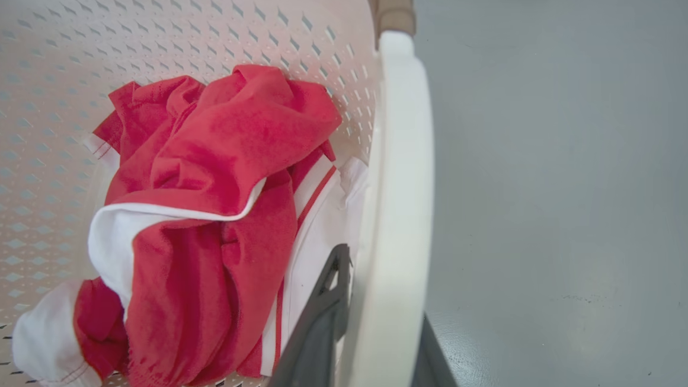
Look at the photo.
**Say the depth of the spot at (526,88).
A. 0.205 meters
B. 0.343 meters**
A

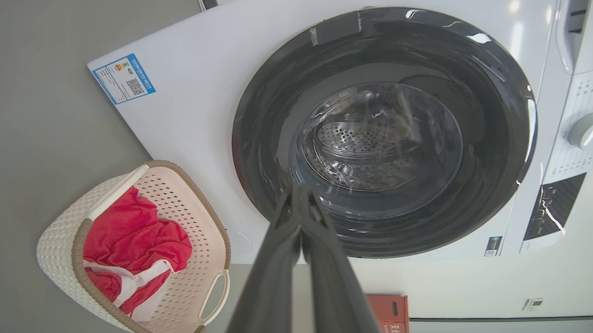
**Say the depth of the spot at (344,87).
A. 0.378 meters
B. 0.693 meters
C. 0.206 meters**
A

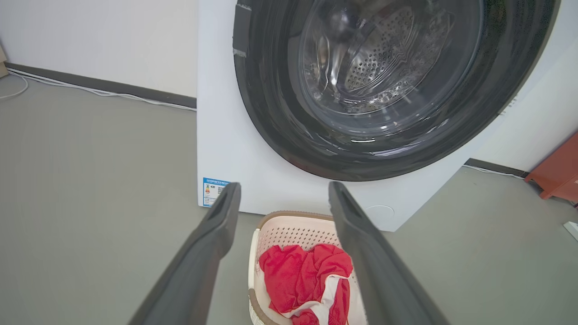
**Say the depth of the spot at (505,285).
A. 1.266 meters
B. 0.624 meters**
B

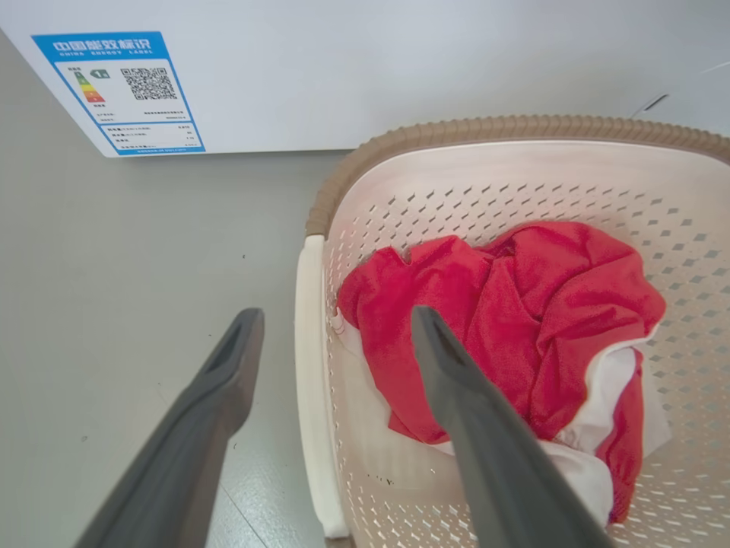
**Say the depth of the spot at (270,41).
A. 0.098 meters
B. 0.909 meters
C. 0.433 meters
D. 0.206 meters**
D

